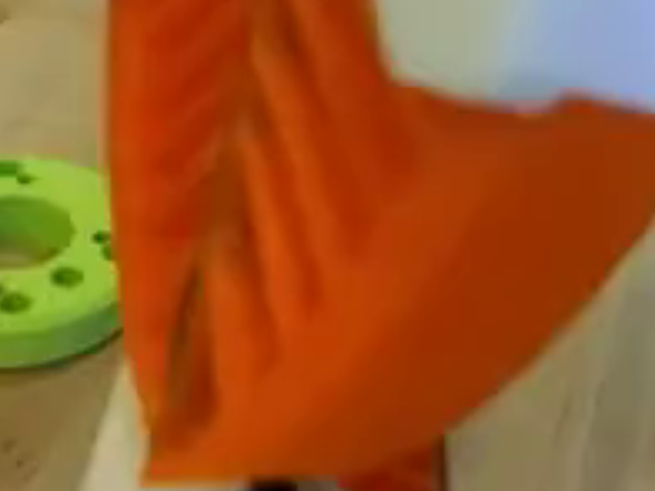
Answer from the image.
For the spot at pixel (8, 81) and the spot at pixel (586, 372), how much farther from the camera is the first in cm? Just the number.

9.4

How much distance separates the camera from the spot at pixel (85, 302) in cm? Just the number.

37.5

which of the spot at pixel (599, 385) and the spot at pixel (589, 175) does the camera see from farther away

spot at pixel (599, 385)

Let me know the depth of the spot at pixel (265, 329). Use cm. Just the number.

11.9

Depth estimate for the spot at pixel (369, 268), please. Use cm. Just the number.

10.8

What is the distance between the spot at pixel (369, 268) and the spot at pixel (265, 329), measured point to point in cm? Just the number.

1.6

